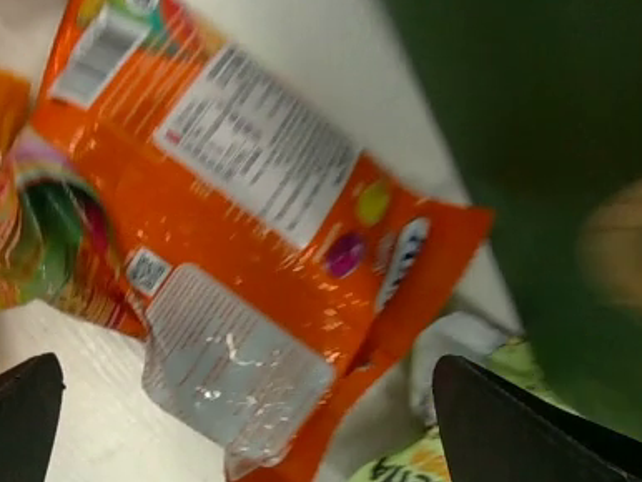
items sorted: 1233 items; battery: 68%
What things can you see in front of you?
Crinkled plastic packets and a blurry dark green object

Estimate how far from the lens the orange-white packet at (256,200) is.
About 21.3 centimetres.

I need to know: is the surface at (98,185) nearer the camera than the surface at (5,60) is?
Yes.

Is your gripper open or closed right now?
Open

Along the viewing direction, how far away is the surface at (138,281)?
About 20.0 centimetres.

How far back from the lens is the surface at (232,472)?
About 21.2 centimetres.

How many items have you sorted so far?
1233 items

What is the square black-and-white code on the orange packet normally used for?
It is scanned with a phone or reader to open a link or get information.

